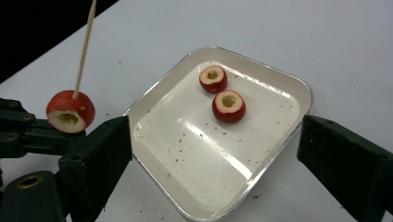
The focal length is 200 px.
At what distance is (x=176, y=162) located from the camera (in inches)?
7.38

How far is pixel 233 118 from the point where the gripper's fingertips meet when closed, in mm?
73

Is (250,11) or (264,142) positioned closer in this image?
(264,142)

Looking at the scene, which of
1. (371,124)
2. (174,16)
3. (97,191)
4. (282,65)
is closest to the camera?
(97,191)

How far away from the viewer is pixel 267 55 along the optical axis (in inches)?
9.15

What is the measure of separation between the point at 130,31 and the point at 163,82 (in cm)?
19.0

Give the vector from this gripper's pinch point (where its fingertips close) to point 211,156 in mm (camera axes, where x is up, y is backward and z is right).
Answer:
(-35, -67, 5)

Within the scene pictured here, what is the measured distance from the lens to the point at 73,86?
319 millimetres

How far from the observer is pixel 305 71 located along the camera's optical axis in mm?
204

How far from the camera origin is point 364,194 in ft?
0.207

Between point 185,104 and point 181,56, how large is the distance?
8.7 cm

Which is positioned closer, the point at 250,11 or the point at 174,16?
the point at 250,11

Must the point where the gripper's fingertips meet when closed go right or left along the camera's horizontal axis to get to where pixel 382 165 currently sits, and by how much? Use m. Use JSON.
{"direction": "right", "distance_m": 0.045}

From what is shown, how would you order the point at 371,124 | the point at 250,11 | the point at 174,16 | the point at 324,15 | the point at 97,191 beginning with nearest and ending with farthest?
the point at 97,191 → the point at 371,124 → the point at 324,15 → the point at 250,11 → the point at 174,16

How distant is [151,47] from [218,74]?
0.152m

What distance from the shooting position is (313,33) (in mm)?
229

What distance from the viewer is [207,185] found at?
0.167 meters

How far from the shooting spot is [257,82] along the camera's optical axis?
21.3 centimetres

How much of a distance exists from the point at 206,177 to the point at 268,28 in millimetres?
203

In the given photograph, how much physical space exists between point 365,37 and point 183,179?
0.761 feet

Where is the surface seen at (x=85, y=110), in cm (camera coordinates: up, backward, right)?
(0.0, -14.7, -8.1)

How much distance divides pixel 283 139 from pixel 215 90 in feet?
0.270

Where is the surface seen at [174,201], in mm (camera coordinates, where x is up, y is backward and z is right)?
(-69, -152, -16)

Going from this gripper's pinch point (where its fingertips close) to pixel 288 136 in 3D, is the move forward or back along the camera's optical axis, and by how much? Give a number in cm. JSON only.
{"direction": "forward", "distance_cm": 4.1}

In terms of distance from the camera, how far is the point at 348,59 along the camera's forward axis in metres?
0.197

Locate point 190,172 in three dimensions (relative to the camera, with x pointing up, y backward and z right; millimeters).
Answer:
(-55, -178, -5)
